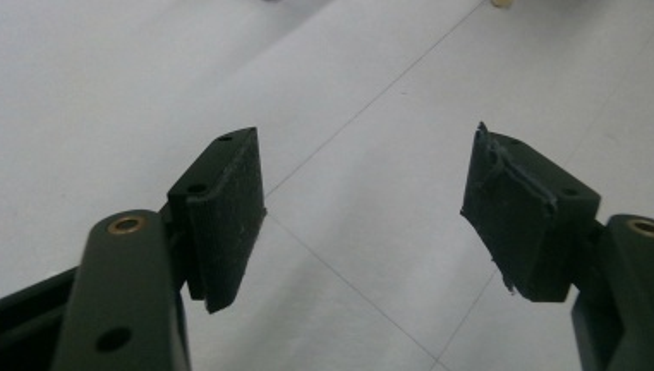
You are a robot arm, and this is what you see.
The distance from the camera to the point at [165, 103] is 187 millimetres.
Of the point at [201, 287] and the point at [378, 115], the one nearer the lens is the point at [201, 287].
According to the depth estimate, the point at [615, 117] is 188 millimetres from the camera.
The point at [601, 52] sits 212 millimetres from the camera.
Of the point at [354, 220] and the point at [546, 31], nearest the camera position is the point at [354, 220].
